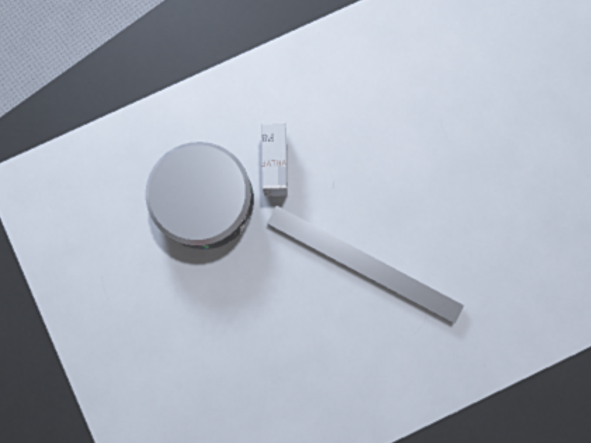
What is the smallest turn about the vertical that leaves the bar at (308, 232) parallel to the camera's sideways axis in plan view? 28°
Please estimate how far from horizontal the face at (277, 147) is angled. 1°
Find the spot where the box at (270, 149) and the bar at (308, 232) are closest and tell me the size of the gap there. 1.0 centimetres
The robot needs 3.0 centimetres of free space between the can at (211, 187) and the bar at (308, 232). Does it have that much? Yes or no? No
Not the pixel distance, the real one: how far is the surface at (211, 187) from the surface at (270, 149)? 5.8 centimetres
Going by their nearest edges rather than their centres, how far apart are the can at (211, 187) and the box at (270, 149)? 0.9 centimetres
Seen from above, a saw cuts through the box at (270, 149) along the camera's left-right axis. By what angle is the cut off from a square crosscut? 3°
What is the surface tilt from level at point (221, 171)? 0°
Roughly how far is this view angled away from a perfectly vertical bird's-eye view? 10°
